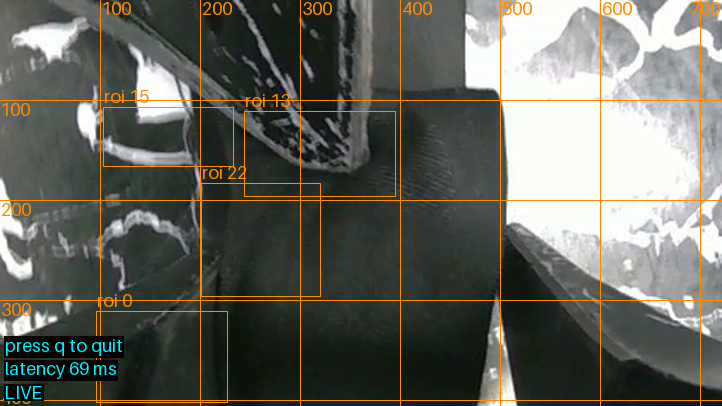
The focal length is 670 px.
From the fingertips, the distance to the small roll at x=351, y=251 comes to 22 millimeters.
